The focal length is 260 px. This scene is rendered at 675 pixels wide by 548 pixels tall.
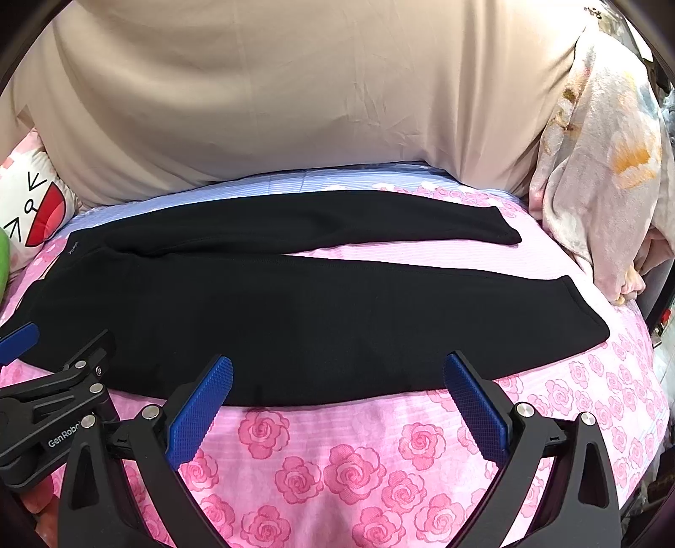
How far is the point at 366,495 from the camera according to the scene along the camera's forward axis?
120 mm

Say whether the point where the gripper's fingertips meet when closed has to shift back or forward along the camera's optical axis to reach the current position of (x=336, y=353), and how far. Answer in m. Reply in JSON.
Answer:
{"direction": "forward", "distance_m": 0.064}

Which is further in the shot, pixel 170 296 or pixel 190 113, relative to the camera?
pixel 190 113

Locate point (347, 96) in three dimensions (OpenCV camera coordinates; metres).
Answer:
(0.015, -0.307, 0.347)

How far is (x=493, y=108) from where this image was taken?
360 millimetres

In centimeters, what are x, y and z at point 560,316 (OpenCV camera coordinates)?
(26.3, 3.9, 22.3)

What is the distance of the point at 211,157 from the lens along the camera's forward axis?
0.420 meters

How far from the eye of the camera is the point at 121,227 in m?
0.279

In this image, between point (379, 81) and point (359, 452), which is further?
point (379, 81)

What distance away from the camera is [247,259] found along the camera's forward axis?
0.902 ft

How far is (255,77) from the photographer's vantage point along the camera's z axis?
29.4 cm

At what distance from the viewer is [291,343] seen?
0.649 ft

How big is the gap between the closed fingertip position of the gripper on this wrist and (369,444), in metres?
0.073

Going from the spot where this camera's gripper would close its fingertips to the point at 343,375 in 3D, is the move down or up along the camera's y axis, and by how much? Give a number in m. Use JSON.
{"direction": "down", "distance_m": 0.030}

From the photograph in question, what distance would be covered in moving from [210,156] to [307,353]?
17.24 inches

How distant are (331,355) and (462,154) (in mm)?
492

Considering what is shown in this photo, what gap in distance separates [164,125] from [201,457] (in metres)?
0.505

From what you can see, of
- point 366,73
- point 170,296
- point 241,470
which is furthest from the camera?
point 366,73

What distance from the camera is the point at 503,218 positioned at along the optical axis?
0.388 meters

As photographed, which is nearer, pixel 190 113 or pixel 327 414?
pixel 327 414

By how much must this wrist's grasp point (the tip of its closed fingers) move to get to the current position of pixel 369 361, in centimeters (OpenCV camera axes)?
(2.2, 2.2, 6.0)

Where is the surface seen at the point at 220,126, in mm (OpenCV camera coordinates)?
(-207, -276, 362)

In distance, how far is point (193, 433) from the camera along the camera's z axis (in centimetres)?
6.8

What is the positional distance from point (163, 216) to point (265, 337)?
28.1cm

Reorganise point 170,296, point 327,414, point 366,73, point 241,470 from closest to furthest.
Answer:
point 241,470, point 327,414, point 170,296, point 366,73

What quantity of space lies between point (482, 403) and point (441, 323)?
5.92 inches

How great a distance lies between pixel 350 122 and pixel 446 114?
191 millimetres
